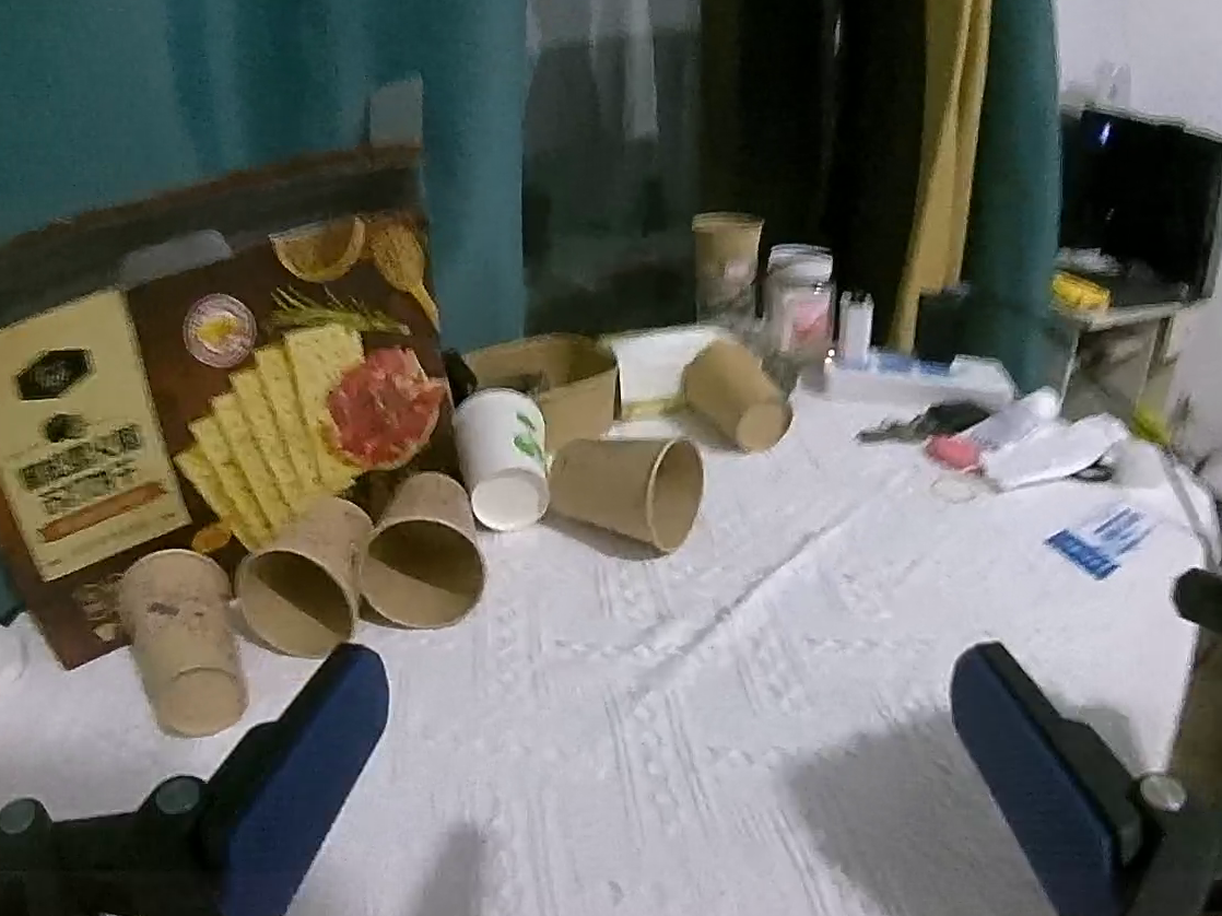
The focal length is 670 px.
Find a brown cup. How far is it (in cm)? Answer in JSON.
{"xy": [629, 491], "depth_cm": 40.5}
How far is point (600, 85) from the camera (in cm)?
129.1
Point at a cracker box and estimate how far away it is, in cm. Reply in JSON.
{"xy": [206, 409], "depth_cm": 32.4}
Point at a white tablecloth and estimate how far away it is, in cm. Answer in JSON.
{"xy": [676, 748], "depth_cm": 29.8}
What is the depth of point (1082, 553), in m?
0.415
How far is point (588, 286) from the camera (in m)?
1.378
